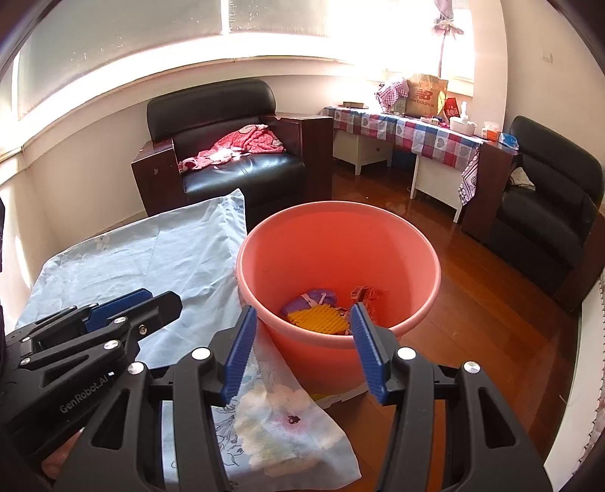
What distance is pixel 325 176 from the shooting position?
3.775 ft

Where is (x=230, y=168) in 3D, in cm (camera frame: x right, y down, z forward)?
(-33.3, -36.9, 98.5)

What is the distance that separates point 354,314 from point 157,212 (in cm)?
93.9

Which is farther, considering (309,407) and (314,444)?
(309,407)

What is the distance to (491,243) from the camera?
96.0 centimetres

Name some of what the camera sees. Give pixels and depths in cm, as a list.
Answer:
- purple wrapper [320, 296]: 38.9 cm
- pink tub [404, 277]: 30.0 cm
- red wrapper [369, 294]: 33.7 cm

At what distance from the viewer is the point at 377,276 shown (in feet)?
1.144

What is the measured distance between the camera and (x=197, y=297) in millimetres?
252

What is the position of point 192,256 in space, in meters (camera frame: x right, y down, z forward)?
(-0.164, 0.009, 0.318)

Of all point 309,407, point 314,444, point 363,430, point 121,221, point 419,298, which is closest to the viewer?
point 314,444

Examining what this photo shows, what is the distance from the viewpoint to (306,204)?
1.082ft

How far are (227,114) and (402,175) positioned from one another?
4.736ft

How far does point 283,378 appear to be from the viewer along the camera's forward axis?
184mm

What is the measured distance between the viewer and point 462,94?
1226mm

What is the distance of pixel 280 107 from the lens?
4.987 feet

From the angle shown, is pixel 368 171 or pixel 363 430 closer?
pixel 363 430

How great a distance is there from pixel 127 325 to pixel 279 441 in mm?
124

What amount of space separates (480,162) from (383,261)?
40.87 inches
